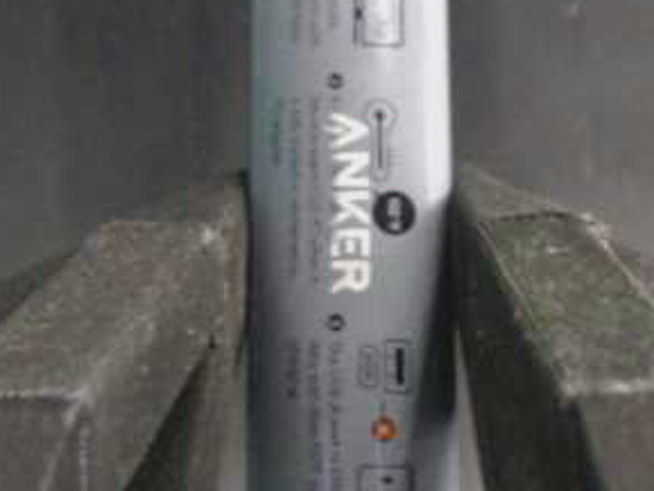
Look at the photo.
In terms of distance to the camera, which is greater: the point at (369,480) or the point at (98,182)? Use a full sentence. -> Of the point at (369,480) and the point at (98,182), the more remote from the camera is the point at (98,182).
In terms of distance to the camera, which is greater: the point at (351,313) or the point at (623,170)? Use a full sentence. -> Of the point at (351,313) and the point at (623,170), the more remote from the camera is the point at (623,170).
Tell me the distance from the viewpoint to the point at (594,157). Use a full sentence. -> The point at (594,157) has a depth from the camera of 21.4 cm.
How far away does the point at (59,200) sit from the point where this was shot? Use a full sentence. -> As far as I can tell, the point at (59,200) is 22.2 cm from the camera.
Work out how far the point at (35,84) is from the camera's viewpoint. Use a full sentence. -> The estimated depth of the point at (35,84) from the camera is 22.2 cm.
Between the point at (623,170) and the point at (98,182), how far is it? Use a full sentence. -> The Euclidean distance from the point at (98,182) to the point at (623,170) measures 8.0 cm.
